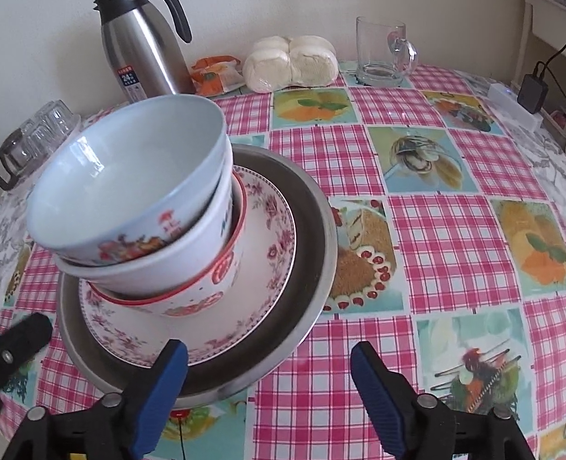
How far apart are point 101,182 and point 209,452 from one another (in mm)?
201

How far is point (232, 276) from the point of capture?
0.566 ft

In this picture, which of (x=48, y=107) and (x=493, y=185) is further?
(x=48, y=107)

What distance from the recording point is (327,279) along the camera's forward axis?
16.5 cm

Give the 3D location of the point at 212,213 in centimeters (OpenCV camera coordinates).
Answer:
(-3.0, -0.7, 11.9)

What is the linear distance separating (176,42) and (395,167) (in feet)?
1.381

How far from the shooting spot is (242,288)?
7.87 inches

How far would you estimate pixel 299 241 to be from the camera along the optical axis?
18.8cm

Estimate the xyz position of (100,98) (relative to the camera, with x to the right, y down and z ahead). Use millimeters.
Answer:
(-452, -356, 554)

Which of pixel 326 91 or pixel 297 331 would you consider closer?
pixel 297 331

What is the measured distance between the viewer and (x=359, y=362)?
9.8 centimetres

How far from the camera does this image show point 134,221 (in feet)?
0.288

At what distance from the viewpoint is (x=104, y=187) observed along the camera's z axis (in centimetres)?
14.0

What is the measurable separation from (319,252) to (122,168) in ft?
0.443

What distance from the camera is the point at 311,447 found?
15.1 cm

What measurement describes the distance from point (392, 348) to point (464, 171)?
229 millimetres

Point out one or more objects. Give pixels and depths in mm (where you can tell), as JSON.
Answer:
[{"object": "pale white bowl", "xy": [123, 179], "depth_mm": 144}, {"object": "floral plate", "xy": [261, 247], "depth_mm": 214}, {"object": "red-patterned bowl", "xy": [192, 302], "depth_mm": 147}, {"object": "steel dish", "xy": [307, 238], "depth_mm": 188}, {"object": "glass mug", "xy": [380, 50]}]
